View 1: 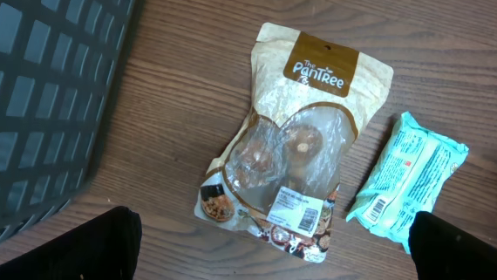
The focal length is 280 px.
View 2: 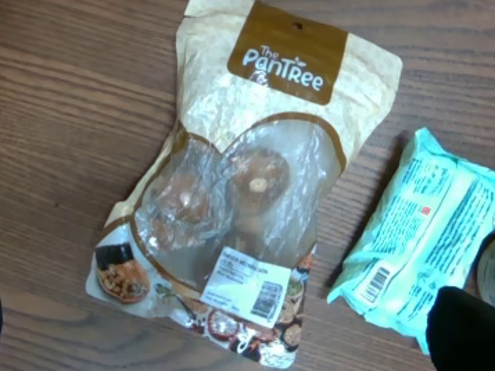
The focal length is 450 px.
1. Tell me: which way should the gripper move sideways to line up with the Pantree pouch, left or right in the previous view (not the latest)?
Right
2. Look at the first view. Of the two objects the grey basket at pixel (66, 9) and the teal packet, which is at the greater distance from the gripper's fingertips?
The teal packet
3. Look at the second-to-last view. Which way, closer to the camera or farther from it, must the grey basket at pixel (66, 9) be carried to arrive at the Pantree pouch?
Farther
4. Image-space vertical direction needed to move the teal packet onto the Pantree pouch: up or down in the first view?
Up
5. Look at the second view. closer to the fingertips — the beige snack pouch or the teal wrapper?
The beige snack pouch
